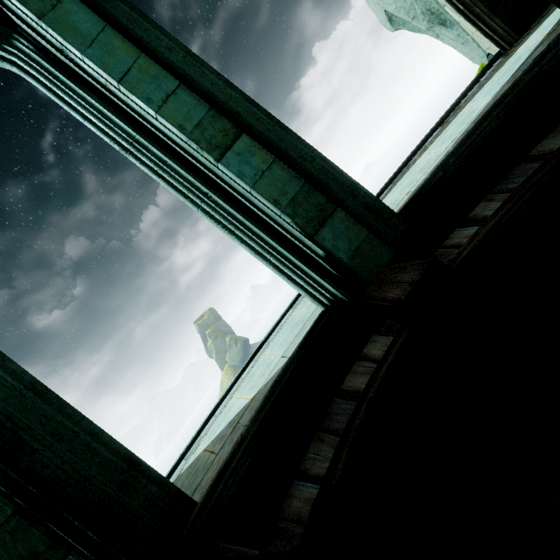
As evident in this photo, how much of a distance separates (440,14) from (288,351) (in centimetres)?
869

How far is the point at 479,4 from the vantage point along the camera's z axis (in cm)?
462

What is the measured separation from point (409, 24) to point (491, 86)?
647cm

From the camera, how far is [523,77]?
272 cm

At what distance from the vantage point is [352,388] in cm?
277

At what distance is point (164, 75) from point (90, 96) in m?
0.99

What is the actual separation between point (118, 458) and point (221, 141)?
294 cm

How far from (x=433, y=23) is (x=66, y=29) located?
323 inches

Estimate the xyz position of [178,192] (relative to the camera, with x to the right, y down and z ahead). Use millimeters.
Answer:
(-1159, -1000, 3184)

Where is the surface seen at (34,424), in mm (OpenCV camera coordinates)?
(-1849, 1091, 2109)

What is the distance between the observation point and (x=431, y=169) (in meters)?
3.68

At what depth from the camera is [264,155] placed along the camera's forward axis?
2773mm

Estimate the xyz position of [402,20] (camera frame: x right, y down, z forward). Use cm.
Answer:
(361, -768, 829)

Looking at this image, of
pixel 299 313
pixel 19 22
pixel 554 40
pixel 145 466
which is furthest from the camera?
pixel 299 313

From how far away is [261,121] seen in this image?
118 inches

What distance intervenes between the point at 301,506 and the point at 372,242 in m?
2.35

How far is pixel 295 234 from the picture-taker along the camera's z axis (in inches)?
115

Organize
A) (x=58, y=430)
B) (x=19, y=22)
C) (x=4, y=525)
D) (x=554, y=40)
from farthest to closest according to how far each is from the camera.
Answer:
(x=19, y=22) → (x=554, y=40) → (x=58, y=430) → (x=4, y=525)

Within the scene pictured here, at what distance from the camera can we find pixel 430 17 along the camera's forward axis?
6.77m

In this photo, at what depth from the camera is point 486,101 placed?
12.0ft

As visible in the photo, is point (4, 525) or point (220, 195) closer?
point (4, 525)

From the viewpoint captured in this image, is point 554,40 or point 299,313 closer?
point 554,40

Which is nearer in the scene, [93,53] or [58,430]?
[58,430]
